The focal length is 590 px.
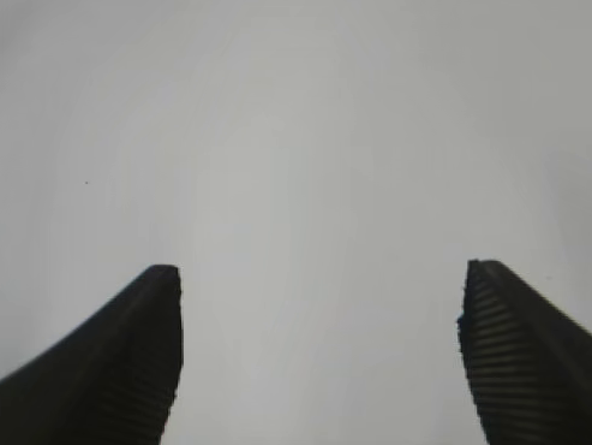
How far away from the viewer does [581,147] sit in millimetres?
441

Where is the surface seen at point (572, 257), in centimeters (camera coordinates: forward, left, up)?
(38.9, -18.5, -2.4)

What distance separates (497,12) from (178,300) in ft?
1.684

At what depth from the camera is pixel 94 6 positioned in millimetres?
543

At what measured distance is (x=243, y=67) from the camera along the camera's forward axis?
0.498 m

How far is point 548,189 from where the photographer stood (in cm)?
42.0

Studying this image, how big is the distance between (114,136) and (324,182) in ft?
0.542

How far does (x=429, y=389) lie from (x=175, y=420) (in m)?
0.145

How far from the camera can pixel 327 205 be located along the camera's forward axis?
0.419 metres

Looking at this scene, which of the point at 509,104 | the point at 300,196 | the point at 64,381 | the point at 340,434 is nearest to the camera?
the point at 64,381

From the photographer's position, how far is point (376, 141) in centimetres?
45.1

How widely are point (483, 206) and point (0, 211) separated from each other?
1.101 ft

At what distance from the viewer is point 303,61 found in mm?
502

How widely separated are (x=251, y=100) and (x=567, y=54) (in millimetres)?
280

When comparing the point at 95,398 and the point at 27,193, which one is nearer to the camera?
the point at 95,398

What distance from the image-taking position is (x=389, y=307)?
0.375m

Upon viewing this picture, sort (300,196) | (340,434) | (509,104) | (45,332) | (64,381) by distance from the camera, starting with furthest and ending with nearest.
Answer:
(509,104), (300,196), (45,332), (340,434), (64,381)

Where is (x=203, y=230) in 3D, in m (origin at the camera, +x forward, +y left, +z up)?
(0.410, 0.063, -0.005)

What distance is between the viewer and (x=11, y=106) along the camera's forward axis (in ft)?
1.557

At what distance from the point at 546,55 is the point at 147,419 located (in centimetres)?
49.9

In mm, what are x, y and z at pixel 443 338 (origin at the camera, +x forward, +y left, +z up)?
(363, -91, -71)

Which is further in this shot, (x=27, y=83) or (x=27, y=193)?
(x=27, y=83)

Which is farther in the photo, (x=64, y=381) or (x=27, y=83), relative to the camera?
(x=27, y=83)
